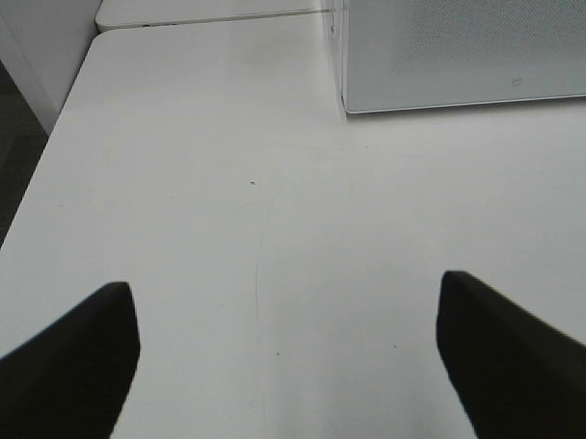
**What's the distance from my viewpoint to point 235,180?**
Around 50.5 cm

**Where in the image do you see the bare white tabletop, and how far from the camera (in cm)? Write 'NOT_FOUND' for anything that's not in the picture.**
223,166, 52.1 cm

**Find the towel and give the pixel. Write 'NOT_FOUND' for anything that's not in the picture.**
NOT_FOUND

